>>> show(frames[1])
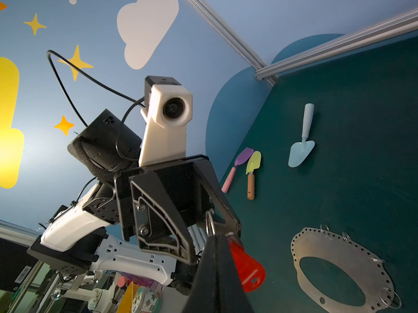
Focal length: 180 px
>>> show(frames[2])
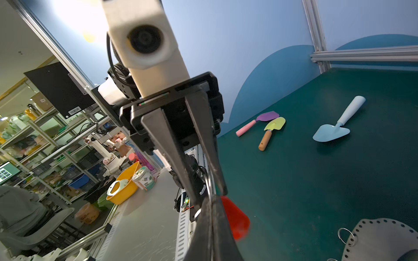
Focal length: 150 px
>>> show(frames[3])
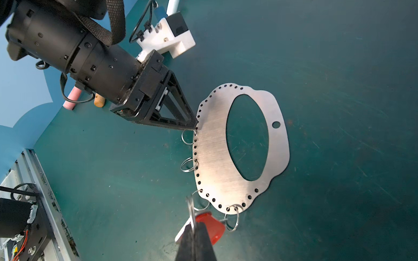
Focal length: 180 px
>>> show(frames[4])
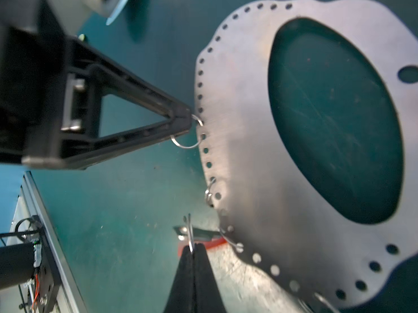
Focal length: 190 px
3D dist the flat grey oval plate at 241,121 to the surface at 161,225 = 11.7 cm.
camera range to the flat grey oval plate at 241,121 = 13.7 cm.
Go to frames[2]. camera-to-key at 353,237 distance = 25.5 cm.
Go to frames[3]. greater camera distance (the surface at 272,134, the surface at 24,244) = The surface at 24,244.
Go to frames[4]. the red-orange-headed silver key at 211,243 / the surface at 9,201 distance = 70.5 cm.
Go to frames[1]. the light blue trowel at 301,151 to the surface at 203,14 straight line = 63.8 cm.
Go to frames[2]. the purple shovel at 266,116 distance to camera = 67.0 cm.
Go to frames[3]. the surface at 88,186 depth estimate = 32.1 cm.
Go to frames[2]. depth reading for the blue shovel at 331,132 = 42.7 cm.
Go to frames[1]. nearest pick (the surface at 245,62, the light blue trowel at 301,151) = The light blue trowel at 301,151.
